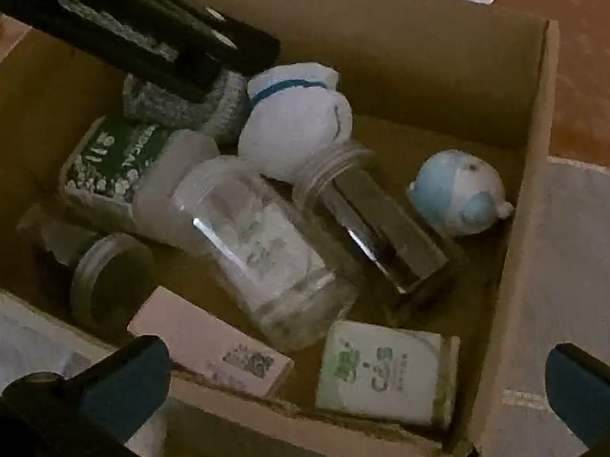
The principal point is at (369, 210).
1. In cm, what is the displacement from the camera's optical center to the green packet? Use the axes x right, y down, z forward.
1.3, 7.5, 26.7
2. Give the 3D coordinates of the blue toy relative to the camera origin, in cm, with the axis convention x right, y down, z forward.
5.0, -1.0, 29.6
